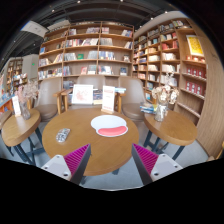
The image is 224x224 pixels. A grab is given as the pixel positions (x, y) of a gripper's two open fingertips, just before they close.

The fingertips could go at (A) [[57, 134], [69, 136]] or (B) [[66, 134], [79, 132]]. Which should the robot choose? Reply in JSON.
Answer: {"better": "A", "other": "finger_hits_object"}

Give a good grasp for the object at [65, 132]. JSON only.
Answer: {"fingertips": [[57, 133], [69, 136]]}

